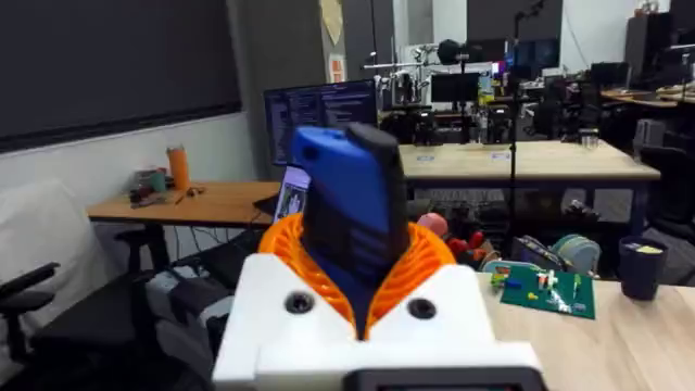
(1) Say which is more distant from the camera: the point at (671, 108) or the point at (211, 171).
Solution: point at (671, 108)
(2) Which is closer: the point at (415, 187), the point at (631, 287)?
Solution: point at (631, 287)
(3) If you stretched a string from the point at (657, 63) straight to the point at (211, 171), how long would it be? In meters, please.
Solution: 5.19
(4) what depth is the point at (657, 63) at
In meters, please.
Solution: 4.72
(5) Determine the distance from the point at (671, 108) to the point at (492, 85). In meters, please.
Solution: 1.75
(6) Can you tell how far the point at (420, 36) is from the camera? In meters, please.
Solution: 5.41
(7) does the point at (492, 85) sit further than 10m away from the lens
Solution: no
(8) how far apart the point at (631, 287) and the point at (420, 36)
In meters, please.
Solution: 5.21
